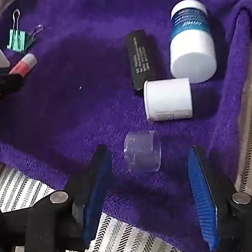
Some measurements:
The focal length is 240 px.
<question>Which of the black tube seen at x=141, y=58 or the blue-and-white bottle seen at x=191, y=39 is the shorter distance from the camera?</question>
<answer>blue-and-white bottle</answer>
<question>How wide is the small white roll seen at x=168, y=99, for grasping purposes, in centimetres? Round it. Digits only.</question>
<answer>3</answer>
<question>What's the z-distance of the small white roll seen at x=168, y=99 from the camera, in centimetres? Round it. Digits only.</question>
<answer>16</answer>
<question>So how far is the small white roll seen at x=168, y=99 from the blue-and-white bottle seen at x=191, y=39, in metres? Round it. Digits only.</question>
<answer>0.05</answer>
